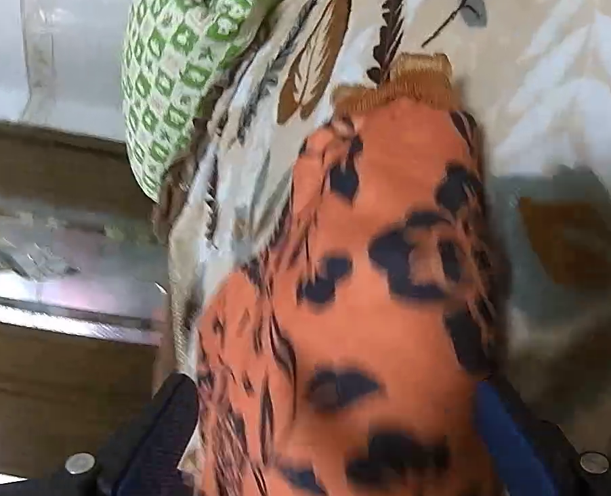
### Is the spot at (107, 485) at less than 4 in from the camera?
Yes

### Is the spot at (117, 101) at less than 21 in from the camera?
No

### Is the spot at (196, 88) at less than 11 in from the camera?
No

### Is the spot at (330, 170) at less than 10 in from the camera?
Yes

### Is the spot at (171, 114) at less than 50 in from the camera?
Yes

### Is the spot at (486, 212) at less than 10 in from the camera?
Yes

